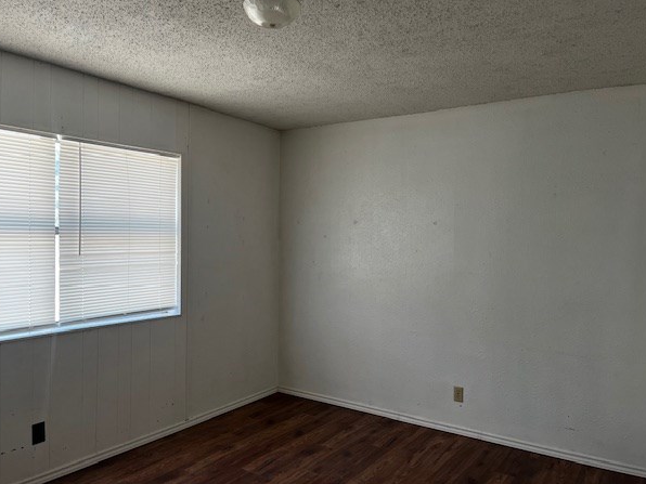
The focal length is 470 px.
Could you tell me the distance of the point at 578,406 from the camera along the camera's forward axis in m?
3.23

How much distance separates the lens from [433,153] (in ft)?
12.4

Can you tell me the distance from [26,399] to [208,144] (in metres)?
2.18

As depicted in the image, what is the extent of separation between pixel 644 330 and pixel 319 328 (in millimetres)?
2482

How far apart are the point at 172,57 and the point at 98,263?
1.40m

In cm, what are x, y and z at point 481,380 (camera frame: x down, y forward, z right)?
(104, 357, 119)

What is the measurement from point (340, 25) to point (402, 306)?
7.75ft

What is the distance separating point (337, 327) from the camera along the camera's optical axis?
4288mm

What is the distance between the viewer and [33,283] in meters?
2.76

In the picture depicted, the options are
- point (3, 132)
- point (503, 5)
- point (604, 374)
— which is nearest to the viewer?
point (503, 5)

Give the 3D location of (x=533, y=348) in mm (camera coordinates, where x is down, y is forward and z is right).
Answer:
(751, 3380, 1490)

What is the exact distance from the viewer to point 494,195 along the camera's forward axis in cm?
353

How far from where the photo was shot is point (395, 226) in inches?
156

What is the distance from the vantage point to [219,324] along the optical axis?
13.0 ft

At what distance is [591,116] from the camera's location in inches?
126

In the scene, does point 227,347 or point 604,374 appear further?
point 227,347

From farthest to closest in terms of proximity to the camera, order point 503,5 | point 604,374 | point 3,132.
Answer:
point 604,374, point 3,132, point 503,5

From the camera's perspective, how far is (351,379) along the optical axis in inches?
165

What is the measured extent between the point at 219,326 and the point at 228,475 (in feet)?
4.24

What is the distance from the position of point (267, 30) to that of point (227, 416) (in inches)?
119

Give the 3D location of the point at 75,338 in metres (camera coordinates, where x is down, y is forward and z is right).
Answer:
(0.60, 2.92, -1.55)

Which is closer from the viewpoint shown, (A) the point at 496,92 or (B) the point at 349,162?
(A) the point at 496,92
